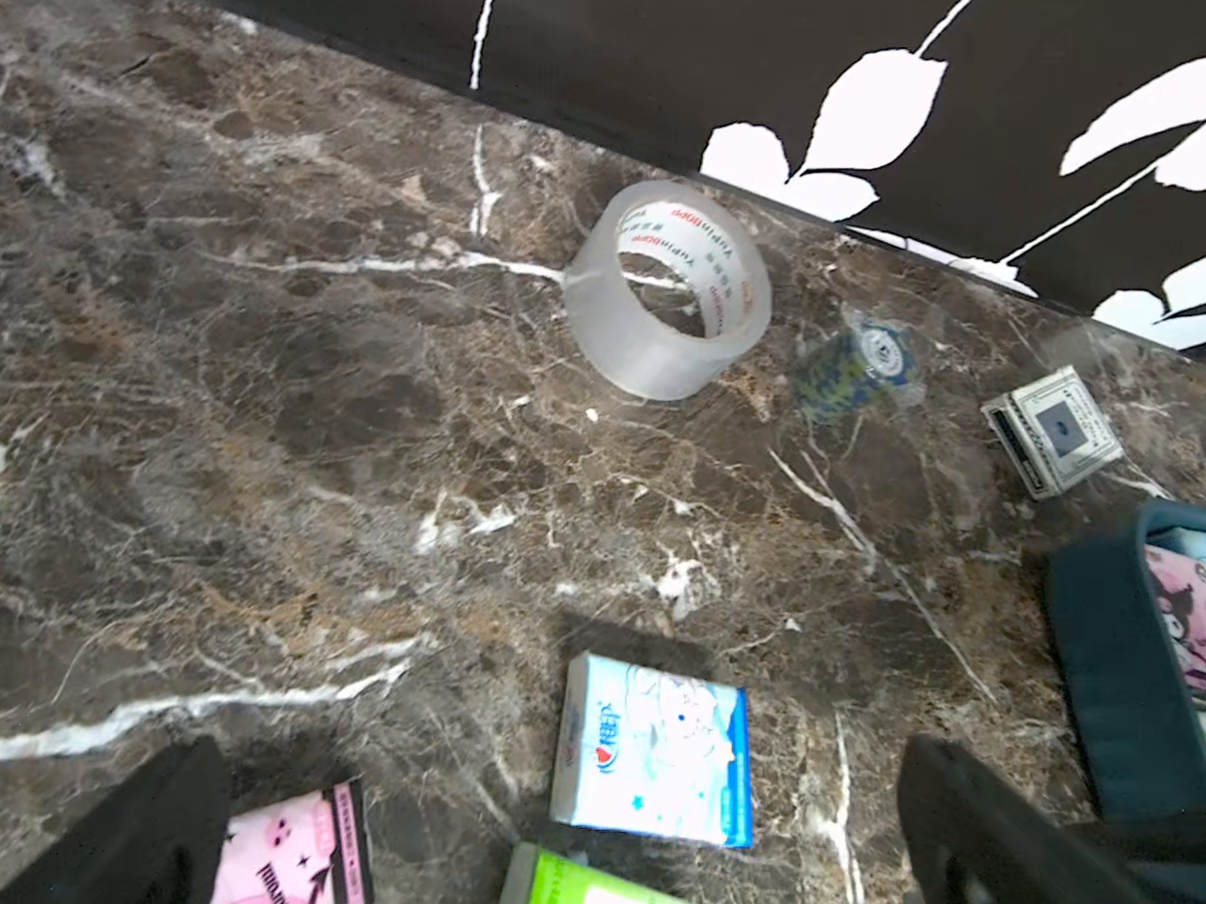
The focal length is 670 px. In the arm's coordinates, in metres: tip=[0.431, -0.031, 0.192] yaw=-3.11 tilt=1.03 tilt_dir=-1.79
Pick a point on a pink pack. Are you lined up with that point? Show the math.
Pink pack: pixel (298, 903)
Going straight down, the gripper lands at: (386, 789)
Error right in the image: about -0.025 m
Error up in the image: about -0.027 m
Image right, in the arm's axes = (cos(yaw), sin(yaw)) = (cos(-3.11), sin(-3.11)) = (-1.000, -0.032)
Image up, in the arm's axes = (-sin(yaw), cos(yaw)) = (0.032, -1.000)
Move = error right * image right + error up * image up = -0.025 * (-1.000, -0.032) + (-0.027) * (0.032, -1.000) = (0.024, 0.028) m
Goal = tip + move = (0.431, -0.031) + (0.024, 0.028) = (0.455, -0.003) m
Distance to move = sqrt(0.024^2 + 0.028^2) = 0.037 m
Lined up (within 0.02 m)? 0.037 >= 0.02, so no
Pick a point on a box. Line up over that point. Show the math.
Box: pixel (1110, 673)
Going straight down, the gripper lands at: (386, 789)
Error right in the image: about 0.361 m
Error up in the image: about 0.051 m
Image right, in the arm's axes = (cos(yaw), sin(yaw)) = (cos(-3.11), sin(-3.11)) = (-1.000, -0.032)
Image up, in the arm's axes = (-sin(yaw), cos(yaw)) = (0.032, -1.000)
Move = error right * image right + error up * image up = 0.361 * (-1.000, -0.032) + 0.051 * (0.032, -1.000) = (-0.359, -0.063) m
Goal = tip + move = (0.431, -0.031) + (-0.359, -0.063) = (0.072, -0.094) m
Distance to move = sqrt((-0.359)^2 + (-0.063)^2) = 0.364 m
Already lined up (within 0.02 m)? 0.364 >= 0.02, so no
